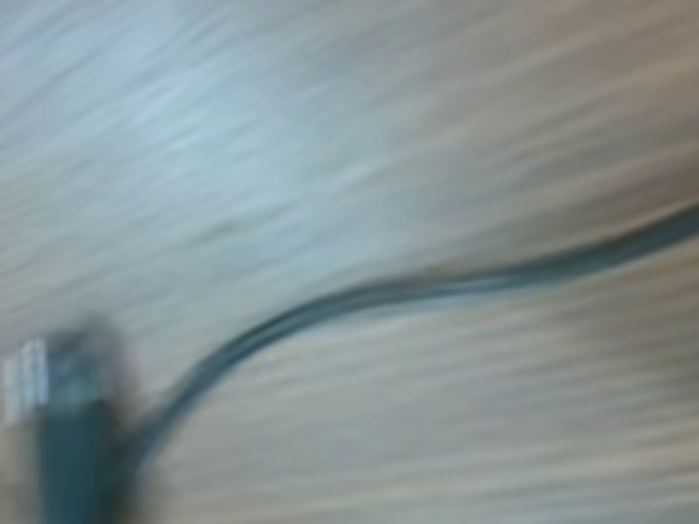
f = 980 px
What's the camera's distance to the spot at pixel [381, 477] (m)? About 0.165 m
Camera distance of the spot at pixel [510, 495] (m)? About 0.155 m
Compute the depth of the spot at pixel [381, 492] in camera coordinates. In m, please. About 0.166 m
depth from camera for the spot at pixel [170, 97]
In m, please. About 0.164 m
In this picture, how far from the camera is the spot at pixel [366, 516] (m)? About 0.169 m
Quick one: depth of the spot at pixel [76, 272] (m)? About 0.183 m
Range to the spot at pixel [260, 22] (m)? About 0.152 m
